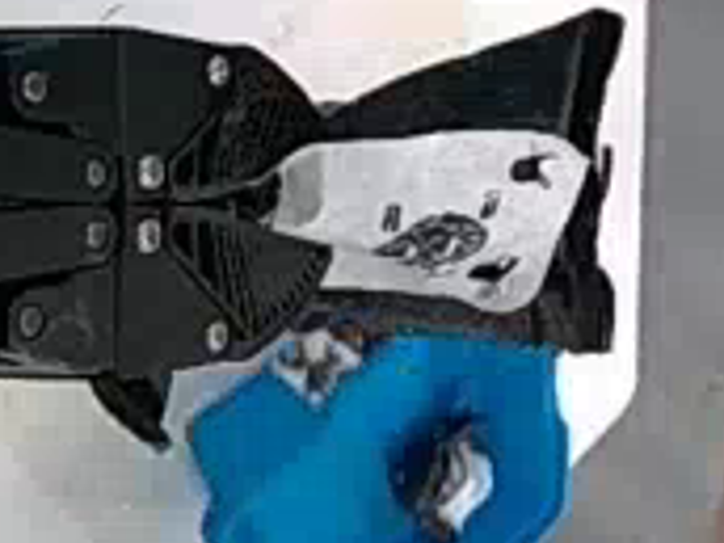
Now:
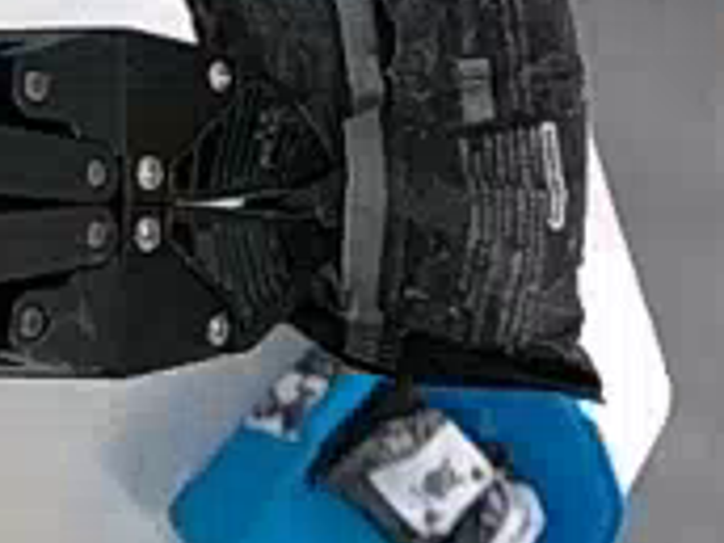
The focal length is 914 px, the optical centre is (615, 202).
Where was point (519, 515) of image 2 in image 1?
[473, 485]
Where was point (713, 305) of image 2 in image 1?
[686, 277]
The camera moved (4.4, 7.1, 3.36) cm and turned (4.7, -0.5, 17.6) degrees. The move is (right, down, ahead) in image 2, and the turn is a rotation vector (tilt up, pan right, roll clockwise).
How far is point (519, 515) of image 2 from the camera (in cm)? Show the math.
Match in image 1: (473, 485)
Lens distortion: small
Without the rotation = (473, 485) rotated by (-4.7, 0.5, -17.6) degrees = (583, 598)
Disparity in y = 598 - 515 = 83 px
Pixels from centre = 598 - 202 = 396 px
Depth = (focal length × move down - pixels from centre × move ahead) / disparity = (914 × 7.1 - 396 × 3.36) / 83 = (6489.4 - 1330.56) / 83 = 5158.84 / 83 = 62.2 cm
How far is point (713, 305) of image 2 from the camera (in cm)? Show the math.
Match in image 1: (686, 277)
Lens distortion: small
Without the rotation = (686, 277) rotated by (-4.7, 0.5, -17.6) degrees = (726, 325)
Disparity in y = 325 - 305 = 20 px
Pixels from centre = 325 - 202 = 123 px
Depth = (focal length × move down - pixels from centre × move ahead) / disparity = (914 × 7.1 - 123 × 3.36) / 20 = (6489.4 - 413.28) / 20 = 6076.12 / 20 = 303.8 cm
